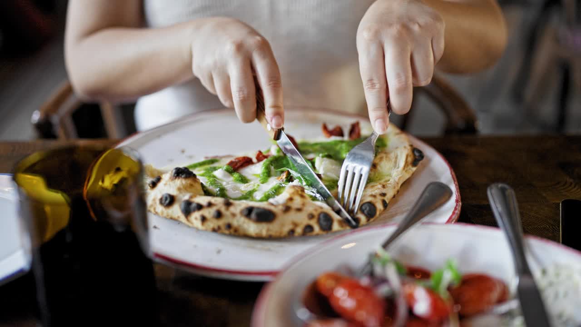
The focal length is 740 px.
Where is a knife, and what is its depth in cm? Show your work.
Location: (300, 161)
Opposite edges: (254, 76), (351, 227)
Span in the image = sqrt((351 - 254)^2 + (227 - 76)^2) = 179 px
True span ≈ 15.5 cm
Depth = focal length * true span / span in the image = 740 * 15.5 / 179 = 64.1 cm
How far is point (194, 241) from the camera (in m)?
0.561
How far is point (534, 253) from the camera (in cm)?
48.4
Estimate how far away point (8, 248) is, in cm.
54.7
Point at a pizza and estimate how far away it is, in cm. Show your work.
Location: (280, 186)
Opposite edges: (147, 205), (421, 159)
Span in the image = sqrt((421 - 147)^2 + (205 - 159)^2) = 278 px
True span ≈ 23.5 cm
Depth = focal length * true span / span in the image = 740 * 23.5 / 278 = 62.6 cm
